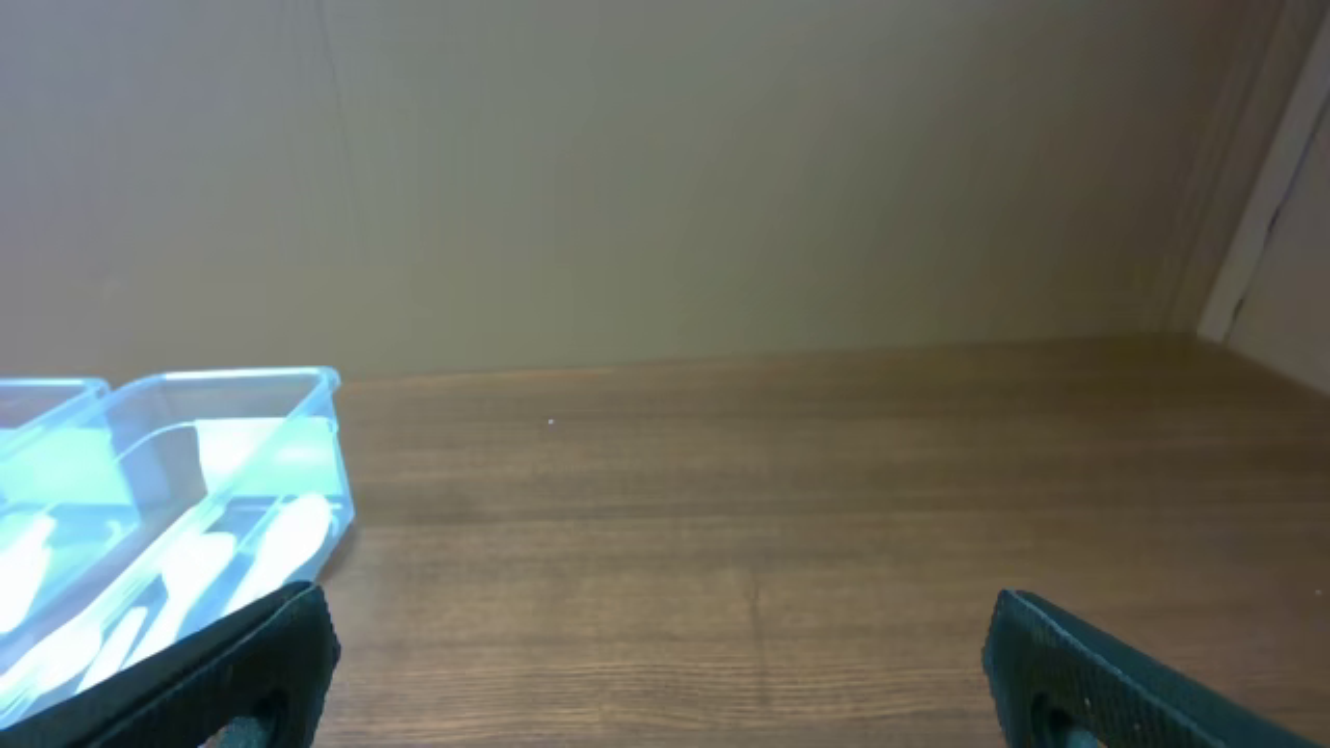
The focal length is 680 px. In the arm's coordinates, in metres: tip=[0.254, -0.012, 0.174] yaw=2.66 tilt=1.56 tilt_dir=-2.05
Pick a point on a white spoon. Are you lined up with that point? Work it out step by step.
White spoon: pixel (298, 530)
Going straight down, the gripper lands: below the picture
Gap right in the picture ~ -0.225 m
Gap up in the picture ~ 0.248 m
Picture right, in the arm's axes = (cos(yaw), sin(yaw)) = (cos(2.66), sin(2.66)) = (-0.886, 0.463)
Picture up, in the arm's axes = (-sin(yaw), cos(yaw)) = (-0.463, -0.886)
Move = gap right * picture right + gap up * picture up = -0.225 * (-0.886, 0.463) + 0.248 * (-0.463, -0.886) = (0.085, -0.324) m
New position = tip + move = (0.254, -0.012) + (0.085, -0.324) = (0.339, -0.336) m
Length of the move = sqrt(0.085**2 + (-0.324)**2) = 0.335 m
Lined up (within 0.02 m)? 0.335 >= 0.02, so no
